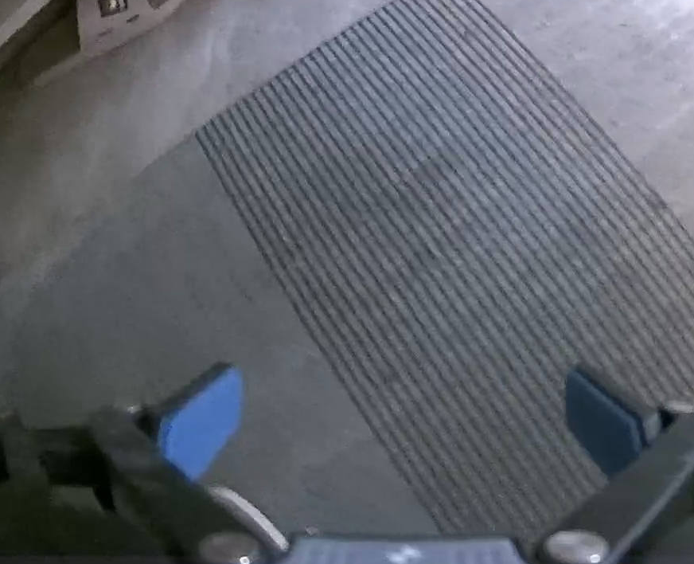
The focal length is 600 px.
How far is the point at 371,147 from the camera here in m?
0.478

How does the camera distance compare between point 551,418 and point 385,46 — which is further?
point 385,46

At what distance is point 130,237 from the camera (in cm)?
50.9

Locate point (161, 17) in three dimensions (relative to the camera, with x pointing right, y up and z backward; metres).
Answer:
(-0.207, 0.281, -0.576)

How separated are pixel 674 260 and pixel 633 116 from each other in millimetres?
127

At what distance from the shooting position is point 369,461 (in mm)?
419

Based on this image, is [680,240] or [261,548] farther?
[680,240]

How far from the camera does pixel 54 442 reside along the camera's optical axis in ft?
0.288

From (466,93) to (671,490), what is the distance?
0.449m

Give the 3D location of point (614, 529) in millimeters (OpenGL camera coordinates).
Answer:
(31, -30, -62)

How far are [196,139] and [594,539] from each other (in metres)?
0.513

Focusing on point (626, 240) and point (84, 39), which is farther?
point (84, 39)

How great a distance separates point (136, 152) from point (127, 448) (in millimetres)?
503

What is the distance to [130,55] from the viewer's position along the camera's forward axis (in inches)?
22.68

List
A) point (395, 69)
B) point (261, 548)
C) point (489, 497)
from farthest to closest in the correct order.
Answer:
1. point (395, 69)
2. point (489, 497)
3. point (261, 548)

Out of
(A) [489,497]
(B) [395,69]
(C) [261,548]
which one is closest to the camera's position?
(C) [261,548]

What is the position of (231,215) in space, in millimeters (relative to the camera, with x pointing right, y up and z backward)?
(-98, 55, -491)

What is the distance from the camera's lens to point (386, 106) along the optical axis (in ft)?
1.589

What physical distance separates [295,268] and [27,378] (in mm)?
286

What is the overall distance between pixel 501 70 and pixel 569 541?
1.545 feet

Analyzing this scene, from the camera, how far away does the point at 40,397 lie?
0.492 metres

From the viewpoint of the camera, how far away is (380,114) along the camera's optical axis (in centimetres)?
48.4

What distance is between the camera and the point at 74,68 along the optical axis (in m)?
0.592
